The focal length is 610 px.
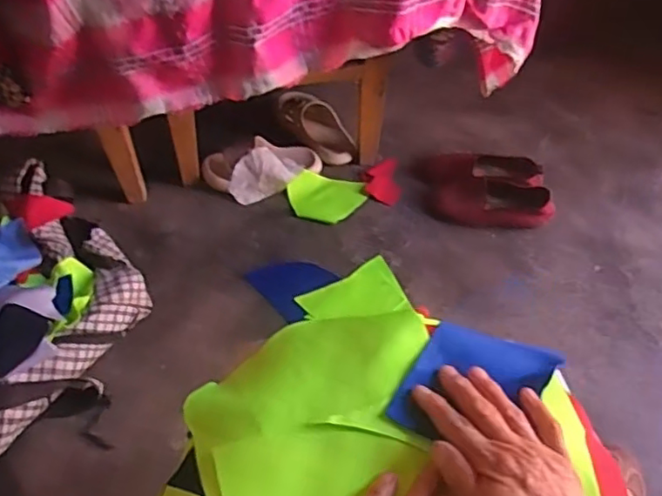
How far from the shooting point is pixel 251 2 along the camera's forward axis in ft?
2.481

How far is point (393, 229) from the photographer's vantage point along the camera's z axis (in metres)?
1.164

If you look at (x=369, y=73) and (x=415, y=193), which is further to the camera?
(x=415, y=193)

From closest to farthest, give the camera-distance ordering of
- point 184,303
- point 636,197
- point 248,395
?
point 248,395, point 184,303, point 636,197

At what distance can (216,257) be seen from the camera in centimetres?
108.7

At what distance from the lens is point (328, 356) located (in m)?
0.476

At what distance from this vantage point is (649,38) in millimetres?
1897

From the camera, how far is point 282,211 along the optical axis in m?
1.166

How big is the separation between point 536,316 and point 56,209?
0.847 m

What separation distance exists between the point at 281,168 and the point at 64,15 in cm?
50.5

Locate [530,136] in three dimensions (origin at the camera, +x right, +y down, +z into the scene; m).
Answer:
(0.433, -0.244, 1.320)

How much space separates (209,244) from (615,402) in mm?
736

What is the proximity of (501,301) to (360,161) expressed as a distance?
1.301 ft

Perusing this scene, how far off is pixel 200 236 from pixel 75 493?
466 millimetres

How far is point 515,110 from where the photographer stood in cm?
131.4

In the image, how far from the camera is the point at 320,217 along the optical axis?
116.6 cm

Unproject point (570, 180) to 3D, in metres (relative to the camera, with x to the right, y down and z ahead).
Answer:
(0.502, -0.141, 1.269)

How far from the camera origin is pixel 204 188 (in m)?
1.194

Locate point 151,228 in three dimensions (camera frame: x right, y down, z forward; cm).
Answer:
(-33.2, -3.6, 112.0)

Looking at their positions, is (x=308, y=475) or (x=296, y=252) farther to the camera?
(x=296, y=252)

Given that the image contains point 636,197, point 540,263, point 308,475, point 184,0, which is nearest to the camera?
point 308,475

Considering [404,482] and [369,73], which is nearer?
[404,482]

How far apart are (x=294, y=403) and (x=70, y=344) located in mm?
582
